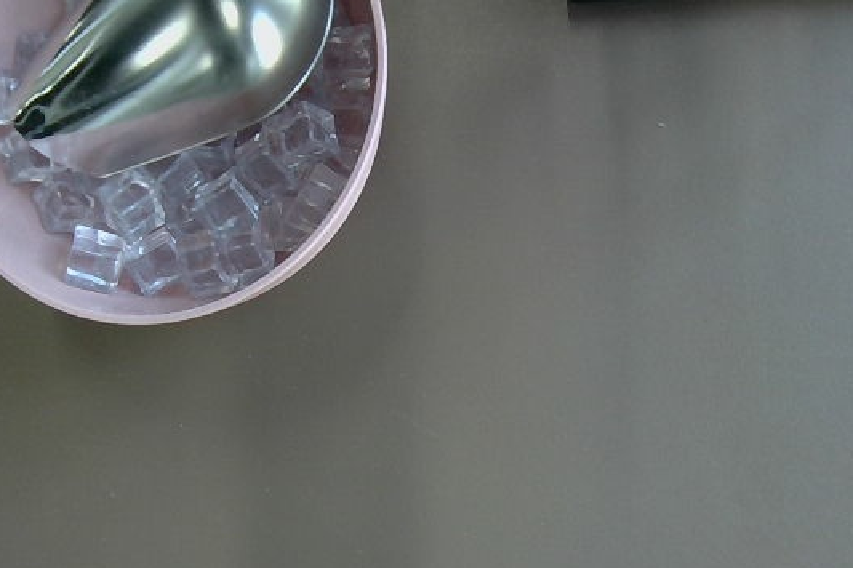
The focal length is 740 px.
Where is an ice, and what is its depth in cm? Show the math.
Pixel: (92, 269)
Edge pixels: (89, 288), (102, 230)
Size in the image = √((102 − 89)² + (288 − 230)²) = 59 px
Physical size ≈ 2.8 cm
Distance = focal length × physical size ÷ size in the image = 740 × 2.8 ÷ 59 = 35.1 cm
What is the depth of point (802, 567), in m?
0.348
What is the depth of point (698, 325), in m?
0.356
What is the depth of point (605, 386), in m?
0.362
